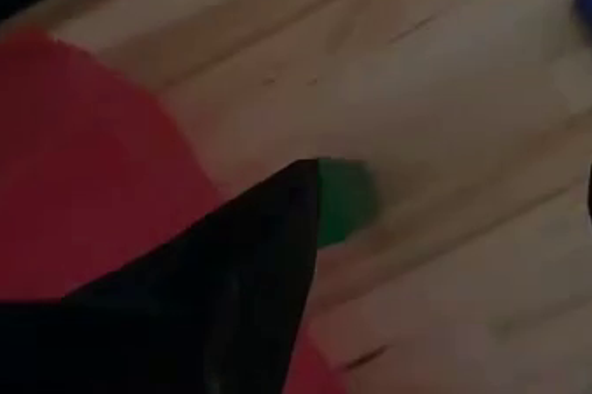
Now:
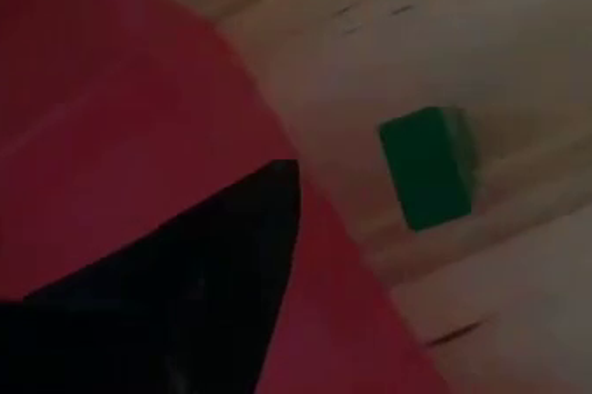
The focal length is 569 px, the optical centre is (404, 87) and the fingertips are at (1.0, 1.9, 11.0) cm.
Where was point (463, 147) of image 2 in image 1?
[364, 195]
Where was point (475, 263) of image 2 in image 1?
[379, 295]
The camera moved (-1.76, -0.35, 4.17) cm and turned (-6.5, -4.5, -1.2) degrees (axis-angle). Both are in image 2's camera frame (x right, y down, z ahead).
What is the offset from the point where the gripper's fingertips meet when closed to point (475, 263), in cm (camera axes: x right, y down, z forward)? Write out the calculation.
Match in image 1: (379, 295)
Lens distortion: small
Without the rotation = (379, 295) rotated by (6.5, 4.5, 1.2) degrees = (420, 224)
Disparity in x = 420 - 475 = -55 px
Pixels from centre = 420 - 404 = 16 px
Depth = (focal length · move right - pixels from centre · move ahead) / disparity = (569 · (-1.76) - 16 · 4.17) / (-55) = (-1001.44 - 66.72) / (-55) = -1068.16 / (-55) = 19.4 cm
Right of the camera = (x - centre x) · depth / focal length = (475 - 404) · 19.4 / 569 = 2.4 cm
Down from the camera = (y - centre y) · depth / focal length = (263 - 87) · 19.4 / 569 = 6.0 cm
From the fingertips = (right, down, depth) - fingertips = (2.4, 6.0, 19.4) - (1.0, 1.9, 11.0) = (1.4, 4.1, 8.4) cm
Between the fingers? no
